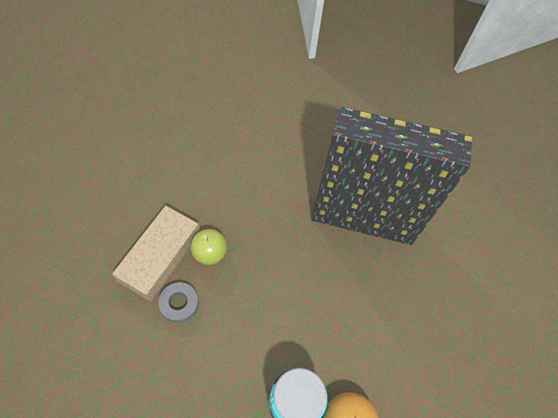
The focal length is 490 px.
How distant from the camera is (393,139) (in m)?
0.68

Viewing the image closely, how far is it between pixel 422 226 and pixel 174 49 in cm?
67.9

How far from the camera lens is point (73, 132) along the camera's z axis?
39.09 inches

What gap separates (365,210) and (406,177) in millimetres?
129

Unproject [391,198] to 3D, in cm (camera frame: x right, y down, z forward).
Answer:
(18.2, -1.7, 78.9)

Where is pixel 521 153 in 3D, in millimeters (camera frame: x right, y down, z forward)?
(509, -117, 1026)

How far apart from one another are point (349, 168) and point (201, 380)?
41.1 centimetres

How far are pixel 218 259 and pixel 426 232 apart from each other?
39.6 centimetres

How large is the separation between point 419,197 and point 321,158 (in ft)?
0.91

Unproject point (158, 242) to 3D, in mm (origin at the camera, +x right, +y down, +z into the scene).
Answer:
(-209, 58, 850)

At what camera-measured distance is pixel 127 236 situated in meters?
0.89

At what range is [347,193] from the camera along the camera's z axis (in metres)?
0.81

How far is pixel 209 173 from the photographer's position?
3.163ft

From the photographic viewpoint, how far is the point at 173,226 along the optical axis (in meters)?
0.86

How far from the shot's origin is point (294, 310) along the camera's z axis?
84.6cm

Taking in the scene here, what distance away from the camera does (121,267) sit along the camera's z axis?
2.709 feet

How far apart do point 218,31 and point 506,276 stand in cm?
81.4

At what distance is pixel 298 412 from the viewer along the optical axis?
665mm

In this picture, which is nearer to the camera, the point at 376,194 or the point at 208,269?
the point at 376,194

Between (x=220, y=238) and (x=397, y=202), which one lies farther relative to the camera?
(x=220, y=238)
